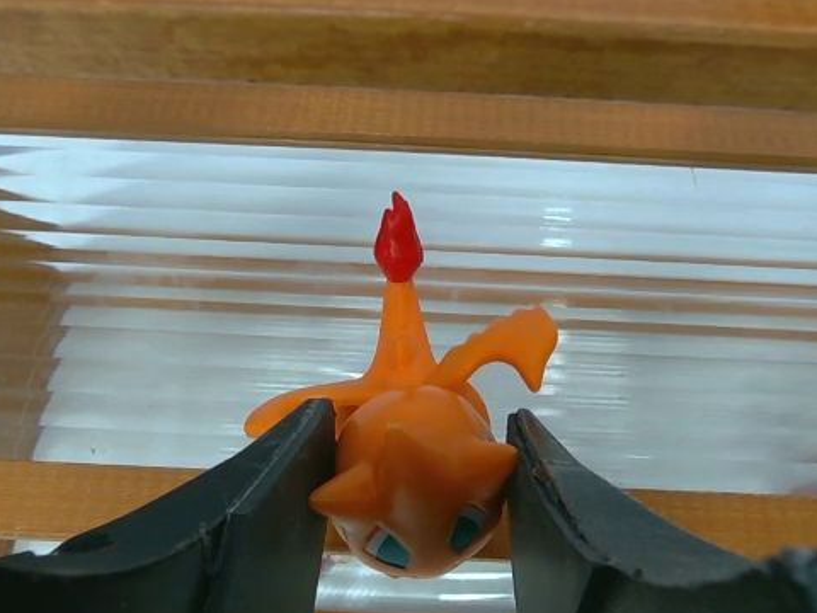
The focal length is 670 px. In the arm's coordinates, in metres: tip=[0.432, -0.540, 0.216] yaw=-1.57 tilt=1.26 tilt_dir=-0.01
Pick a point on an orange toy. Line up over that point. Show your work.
Orange toy: at (416, 491)
Where the gripper would land: (418, 421)
Error right in the image ≈ 0.000 m
Error up in the image ≈ -0.018 m
Image right, in the arm's axes = (cos(yaw), sin(yaw)) = (cos(-1.57), sin(-1.57)) = (0.001, -1.000)
Image up, in the arm's axes = (-sin(yaw), cos(yaw)) = (1.000, 0.001)
Move = error right × image right + error up × image up = 0.000 × (0.001, -1.000) + (-0.018) × (1.000, 0.001) = (-0.018, 0.000) m
Goal = tip + move = (0.432, -0.540) + (-0.018, 0.000) = (0.414, -0.540) m
Distance to move = √((-0.018)² + 0.000²) = 0.018 m
Lined up before moving (within 0.02 m)? 0.018 < 0.02, so yes
